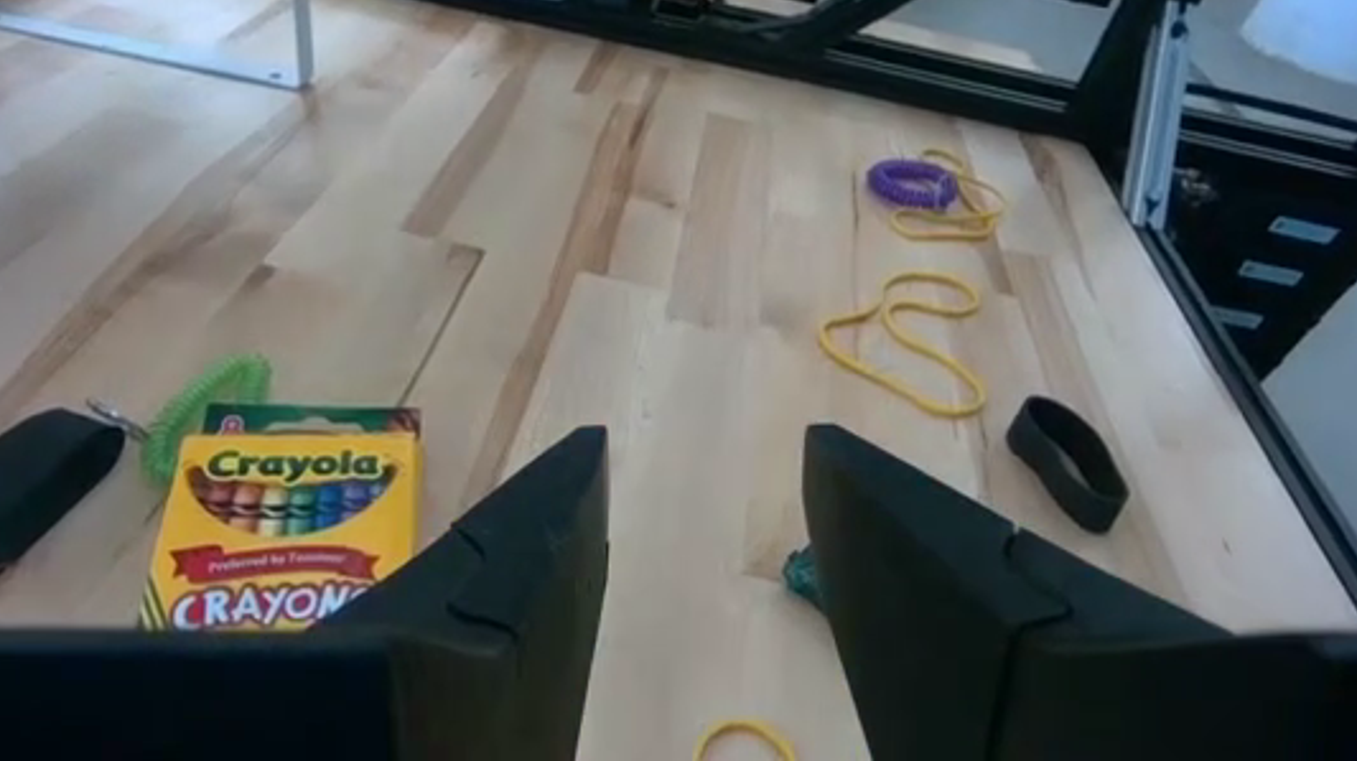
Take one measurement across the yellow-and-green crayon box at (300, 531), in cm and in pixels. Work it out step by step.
Real size ≈ 7.1 cm
Edge pixels: (159, 531), (413, 531)
Apparent size = 413 - 159 = 254 px
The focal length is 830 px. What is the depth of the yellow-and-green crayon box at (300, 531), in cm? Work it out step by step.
Distance from the camera = focal length × real size / apparent size = 830 × 7.1 / 254 = 23.2 cm
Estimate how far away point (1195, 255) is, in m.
0.62
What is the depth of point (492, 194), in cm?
42.4
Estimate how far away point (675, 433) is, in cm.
31.7
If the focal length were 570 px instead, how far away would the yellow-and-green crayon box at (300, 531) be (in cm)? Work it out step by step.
Distance from the camera = focal length × real size / apparent size = 570 × 7.1 / 254 = 15.9 cm
